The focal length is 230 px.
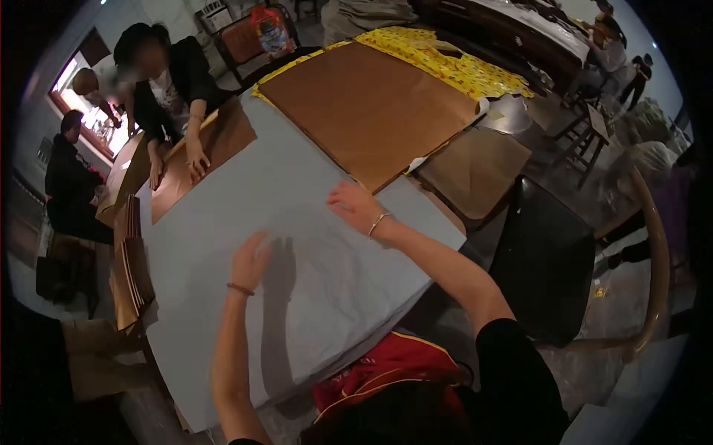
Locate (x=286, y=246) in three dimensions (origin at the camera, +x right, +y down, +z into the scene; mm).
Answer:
(-154, 52, 486)

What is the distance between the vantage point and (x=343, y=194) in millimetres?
413

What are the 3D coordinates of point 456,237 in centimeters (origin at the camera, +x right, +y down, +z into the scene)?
(21.9, 3.1, 46.5)

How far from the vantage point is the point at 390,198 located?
0.507 metres

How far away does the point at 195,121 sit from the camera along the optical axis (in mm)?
557

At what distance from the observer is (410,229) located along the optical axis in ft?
1.210

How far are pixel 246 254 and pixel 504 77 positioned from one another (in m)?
1.100

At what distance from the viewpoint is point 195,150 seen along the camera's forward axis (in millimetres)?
585

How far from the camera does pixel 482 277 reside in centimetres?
28.7

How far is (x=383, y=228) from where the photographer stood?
37.8cm

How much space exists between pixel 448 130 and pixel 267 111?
583mm

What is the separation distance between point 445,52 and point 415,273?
5.351ft

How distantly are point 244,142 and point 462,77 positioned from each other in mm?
799

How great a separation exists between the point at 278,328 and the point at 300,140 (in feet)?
1.565

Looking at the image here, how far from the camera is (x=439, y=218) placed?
1.574 feet

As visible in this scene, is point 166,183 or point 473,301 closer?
point 473,301

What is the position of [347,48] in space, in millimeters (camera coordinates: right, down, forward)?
(-36, -776, 793)

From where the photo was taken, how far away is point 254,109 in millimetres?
686

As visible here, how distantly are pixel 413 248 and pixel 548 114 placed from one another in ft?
2.909
